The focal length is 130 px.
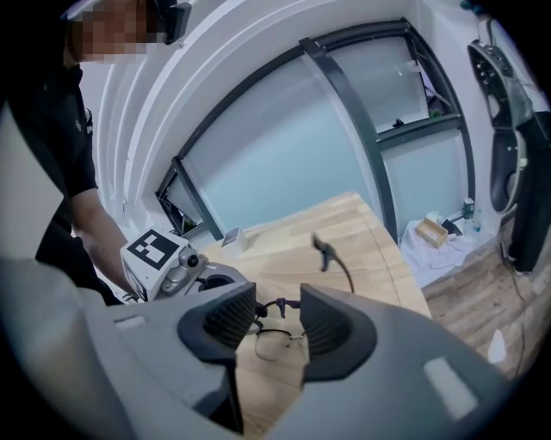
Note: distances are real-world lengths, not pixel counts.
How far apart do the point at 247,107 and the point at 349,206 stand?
1.123m

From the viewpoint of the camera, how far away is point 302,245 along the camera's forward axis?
37.5cm

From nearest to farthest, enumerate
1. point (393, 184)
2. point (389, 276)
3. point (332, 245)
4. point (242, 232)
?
point (389, 276) → point (332, 245) → point (242, 232) → point (393, 184)

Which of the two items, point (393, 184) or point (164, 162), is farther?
point (164, 162)

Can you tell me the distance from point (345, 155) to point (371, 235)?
0.816 m

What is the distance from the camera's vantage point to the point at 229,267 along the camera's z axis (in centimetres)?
19.4

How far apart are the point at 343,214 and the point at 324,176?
63.7 cm

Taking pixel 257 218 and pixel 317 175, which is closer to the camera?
pixel 317 175

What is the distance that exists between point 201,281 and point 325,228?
0.359 m

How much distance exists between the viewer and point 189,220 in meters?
2.052

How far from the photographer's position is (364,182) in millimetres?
861

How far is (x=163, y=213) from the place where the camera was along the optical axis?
1781mm

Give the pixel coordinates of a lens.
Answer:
(274, 343)

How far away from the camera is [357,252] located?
0.239 m

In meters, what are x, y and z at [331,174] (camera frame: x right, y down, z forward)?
(0.420, -0.346, 0.924)

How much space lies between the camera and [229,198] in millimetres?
1356

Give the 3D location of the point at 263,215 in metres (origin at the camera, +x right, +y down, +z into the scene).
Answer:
(-0.122, -0.039, 1.291)

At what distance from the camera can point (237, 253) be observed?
547 millimetres
